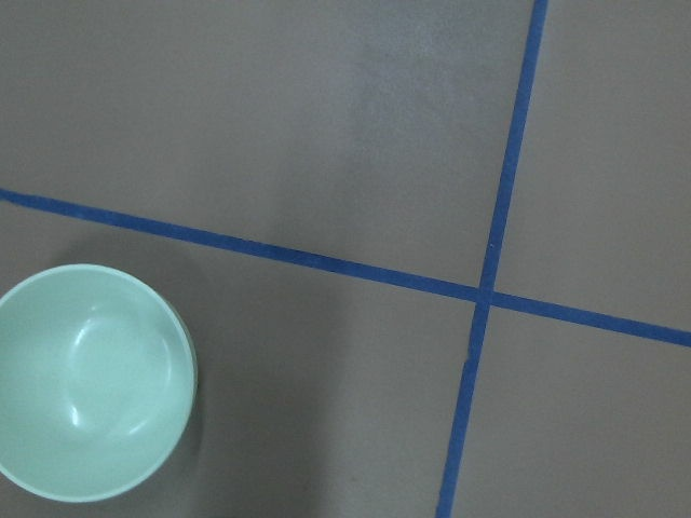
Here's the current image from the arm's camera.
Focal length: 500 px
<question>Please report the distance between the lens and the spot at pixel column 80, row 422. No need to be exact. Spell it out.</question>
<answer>Thirty-three centimetres.</answer>
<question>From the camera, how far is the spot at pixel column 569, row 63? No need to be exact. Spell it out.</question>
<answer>Thirty-five centimetres.</answer>
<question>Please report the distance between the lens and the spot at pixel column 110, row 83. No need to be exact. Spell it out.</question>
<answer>Thirty-six centimetres.</answer>
